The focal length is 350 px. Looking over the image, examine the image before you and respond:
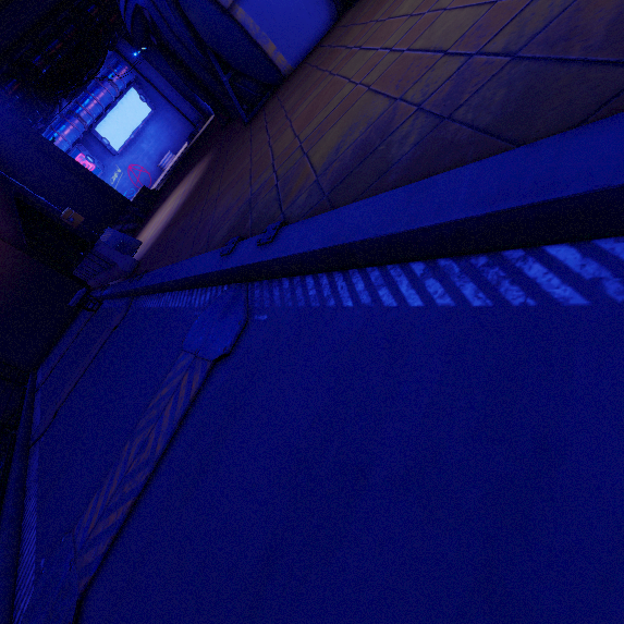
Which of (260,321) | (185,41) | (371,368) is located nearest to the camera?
(371,368)

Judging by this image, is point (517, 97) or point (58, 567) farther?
point (58, 567)

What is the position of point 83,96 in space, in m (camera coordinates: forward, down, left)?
(32.79, -20.56, 21.83)

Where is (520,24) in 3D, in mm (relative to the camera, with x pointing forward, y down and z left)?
(2133, -1744, -1259)

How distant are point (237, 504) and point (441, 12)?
170 inches

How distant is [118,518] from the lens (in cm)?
240

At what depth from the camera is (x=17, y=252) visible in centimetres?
1367

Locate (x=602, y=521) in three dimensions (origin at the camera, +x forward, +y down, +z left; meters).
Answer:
(0.83, 0.49, -0.68)

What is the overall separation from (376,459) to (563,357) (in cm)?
71

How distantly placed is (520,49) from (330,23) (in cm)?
771

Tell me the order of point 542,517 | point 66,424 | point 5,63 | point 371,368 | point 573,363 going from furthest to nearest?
point 5,63, point 66,424, point 371,368, point 573,363, point 542,517

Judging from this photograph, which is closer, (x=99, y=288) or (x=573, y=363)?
(x=573, y=363)

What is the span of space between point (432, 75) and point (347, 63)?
2717 mm

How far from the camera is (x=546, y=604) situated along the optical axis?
821mm

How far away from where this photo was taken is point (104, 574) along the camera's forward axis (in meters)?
2.19

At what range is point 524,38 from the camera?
2.01 meters

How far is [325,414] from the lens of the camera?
1632 millimetres

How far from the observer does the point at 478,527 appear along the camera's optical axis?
0.99 m

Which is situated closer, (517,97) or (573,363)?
(573,363)

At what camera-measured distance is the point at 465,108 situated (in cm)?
204

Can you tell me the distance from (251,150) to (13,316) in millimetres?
13330

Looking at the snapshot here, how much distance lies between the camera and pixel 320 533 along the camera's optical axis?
4.31 ft

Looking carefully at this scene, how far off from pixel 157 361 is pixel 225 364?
159 centimetres
